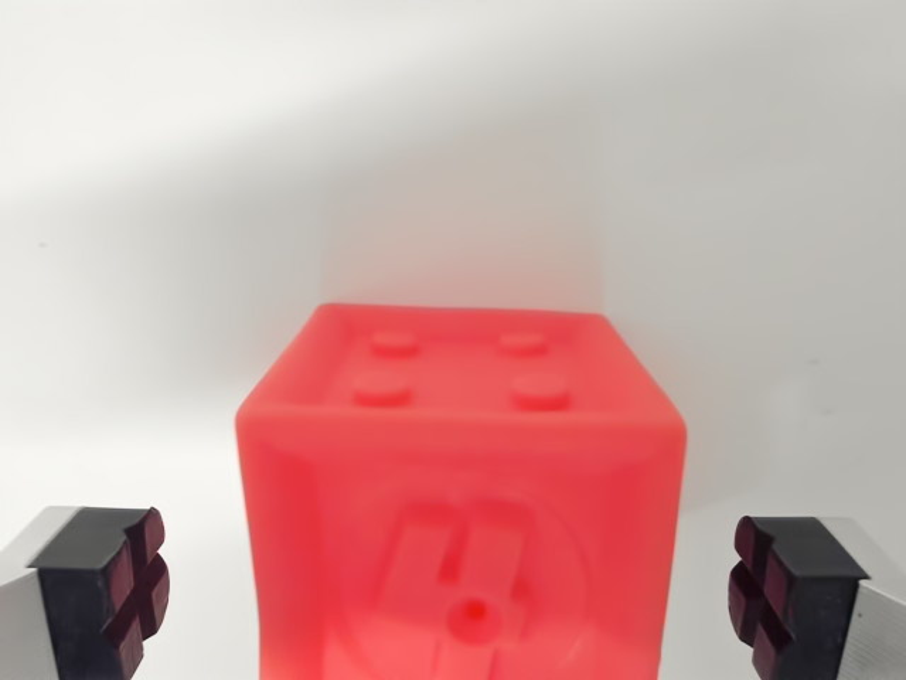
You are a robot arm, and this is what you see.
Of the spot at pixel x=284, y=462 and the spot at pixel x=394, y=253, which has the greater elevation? the spot at pixel x=284, y=462
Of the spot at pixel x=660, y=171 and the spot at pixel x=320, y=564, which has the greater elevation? the spot at pixel x=320, y=564
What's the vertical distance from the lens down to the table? 0.130 meters
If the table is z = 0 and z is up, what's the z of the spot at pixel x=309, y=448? 0.050 meters
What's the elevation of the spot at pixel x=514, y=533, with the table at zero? 0.048 meters
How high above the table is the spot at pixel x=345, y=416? 0.049 meters
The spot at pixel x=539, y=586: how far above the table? 0.048 meters
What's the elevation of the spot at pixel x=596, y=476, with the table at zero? 0.049 meters
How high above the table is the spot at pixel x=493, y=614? 0.048 meters
